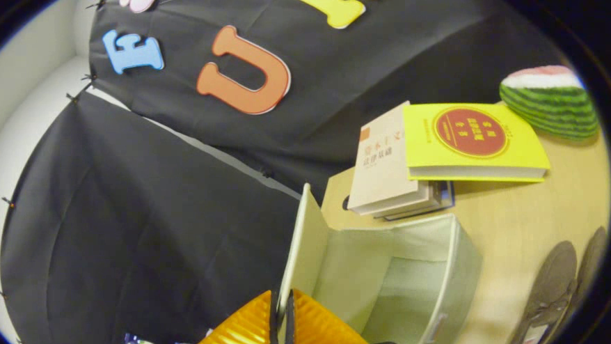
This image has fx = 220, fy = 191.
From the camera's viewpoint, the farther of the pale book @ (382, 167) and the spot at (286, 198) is the spot at (286, 198).
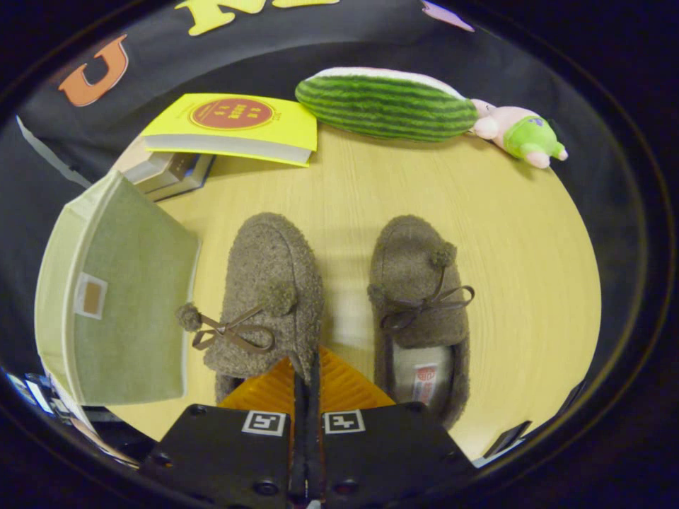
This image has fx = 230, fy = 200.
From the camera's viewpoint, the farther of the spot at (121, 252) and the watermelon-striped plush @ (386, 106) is the watermelon-striped plush @ (386, 106).
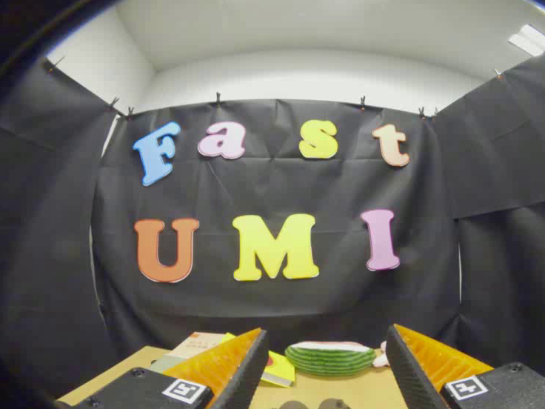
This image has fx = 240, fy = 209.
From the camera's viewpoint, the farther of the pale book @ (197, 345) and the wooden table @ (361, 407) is the pale book.
